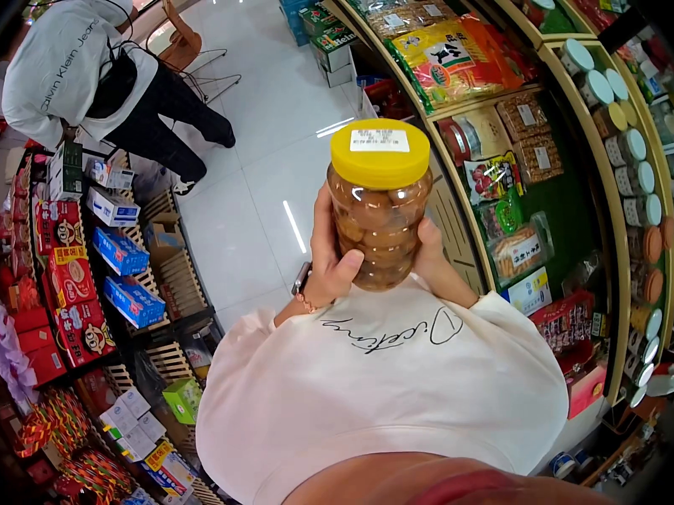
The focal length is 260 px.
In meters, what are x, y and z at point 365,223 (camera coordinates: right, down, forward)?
(0.022, -0.022, 0.197)

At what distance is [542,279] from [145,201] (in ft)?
7.686

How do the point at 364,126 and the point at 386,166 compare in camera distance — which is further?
the point at 364,126

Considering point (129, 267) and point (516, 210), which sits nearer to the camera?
point (516, 210)

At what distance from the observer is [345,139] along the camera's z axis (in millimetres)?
168

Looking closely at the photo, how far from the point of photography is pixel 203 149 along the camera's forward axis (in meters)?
1.509

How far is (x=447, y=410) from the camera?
0.564 feet

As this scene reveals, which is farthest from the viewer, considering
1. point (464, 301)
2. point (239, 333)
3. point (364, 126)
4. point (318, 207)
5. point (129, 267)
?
point (129, 267)

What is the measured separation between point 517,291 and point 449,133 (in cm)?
62.4

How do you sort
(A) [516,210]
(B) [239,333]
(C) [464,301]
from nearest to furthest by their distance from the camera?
(C) [464,301], (B) [239,333], (A) [516,210]

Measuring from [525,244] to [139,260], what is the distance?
1691mm

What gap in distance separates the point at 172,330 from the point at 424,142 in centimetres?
144.2

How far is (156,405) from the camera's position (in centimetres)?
96.2

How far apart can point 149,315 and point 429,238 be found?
1.306 metres

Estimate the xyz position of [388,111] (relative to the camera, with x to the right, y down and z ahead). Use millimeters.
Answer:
(280, -754, 1221)

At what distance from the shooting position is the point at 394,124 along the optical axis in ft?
0.571

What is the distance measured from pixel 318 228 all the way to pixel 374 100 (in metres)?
1.215

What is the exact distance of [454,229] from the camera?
107.4 cm

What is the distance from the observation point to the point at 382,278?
0.845ft

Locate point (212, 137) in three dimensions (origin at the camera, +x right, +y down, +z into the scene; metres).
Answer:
(-0.732, -0.687, 1.295)

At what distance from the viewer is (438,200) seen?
3.739 ft

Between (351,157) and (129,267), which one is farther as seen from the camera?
(129,267)

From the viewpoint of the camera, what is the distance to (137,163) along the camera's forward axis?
1.253m
